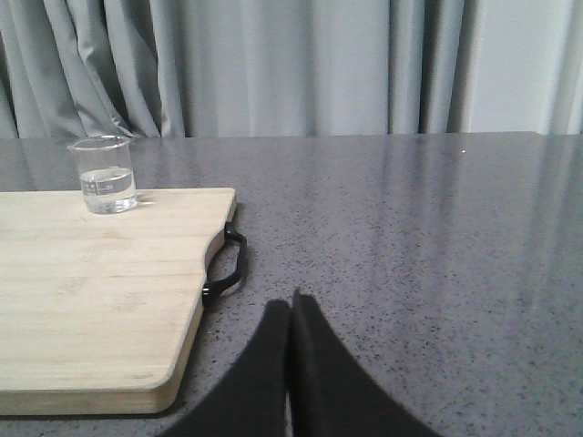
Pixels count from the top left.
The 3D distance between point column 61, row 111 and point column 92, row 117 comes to 4.9 centimetres.
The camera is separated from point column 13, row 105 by 76.8 centimetres.
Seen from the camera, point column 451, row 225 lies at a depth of 40.7 centimetres.
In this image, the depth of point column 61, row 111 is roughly 75.3 centimetres.
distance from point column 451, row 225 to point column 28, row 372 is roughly 33.7 centimetres
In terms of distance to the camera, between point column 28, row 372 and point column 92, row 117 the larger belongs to point column 92, row 117.
